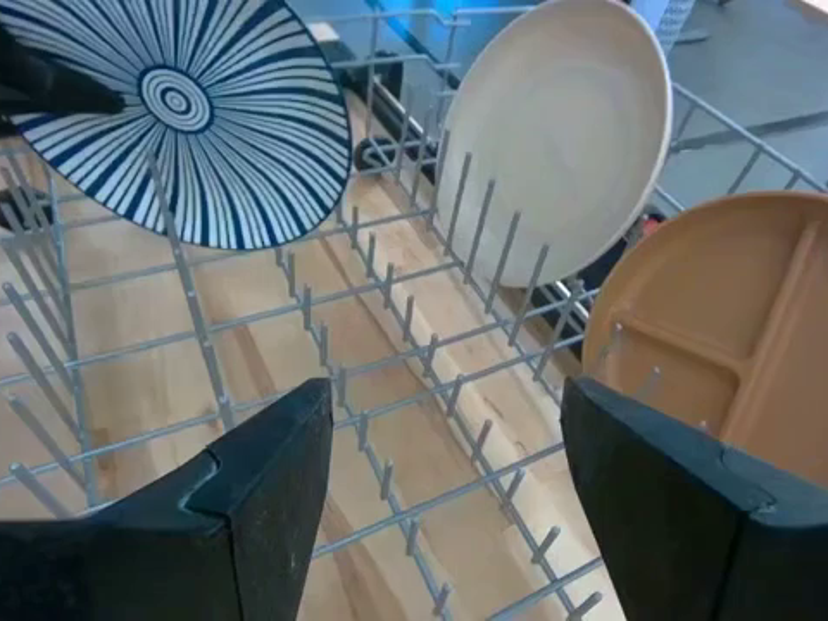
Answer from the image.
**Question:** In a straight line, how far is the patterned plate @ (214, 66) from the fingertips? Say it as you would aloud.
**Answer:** twenty-nine centimetres

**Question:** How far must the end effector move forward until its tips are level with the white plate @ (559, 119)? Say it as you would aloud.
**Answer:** thirty-three centimetres

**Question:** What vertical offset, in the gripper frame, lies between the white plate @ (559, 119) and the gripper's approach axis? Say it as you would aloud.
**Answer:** up by four centimetres

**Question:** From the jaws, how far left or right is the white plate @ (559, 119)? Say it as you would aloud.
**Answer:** right by ten centimetres

